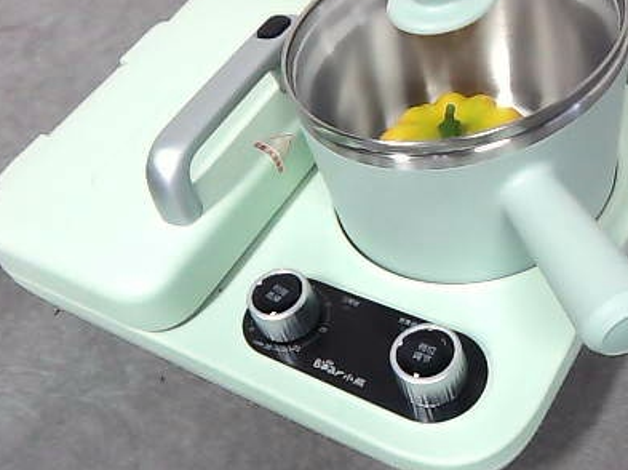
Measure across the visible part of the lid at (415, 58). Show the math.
Actual size ≈ 15.3 cm
Opposite edges: (283, 61), (626, 55)
Size in the image = √((626 − 283)² + (61 − 55)²) = 343 px
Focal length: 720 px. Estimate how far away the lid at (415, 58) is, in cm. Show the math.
Distance from the camera = focal length × actual size / size in the image = 720 × 15.3 / 343 = 32.1 cm
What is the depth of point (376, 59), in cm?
35.5
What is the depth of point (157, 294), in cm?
36.9
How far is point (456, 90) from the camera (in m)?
0.362
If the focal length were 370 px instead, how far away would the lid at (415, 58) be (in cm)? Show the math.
Distance from the camera = focal length × actual size / size in the image = 370 × 15.3 / 343 = 16.5 cm
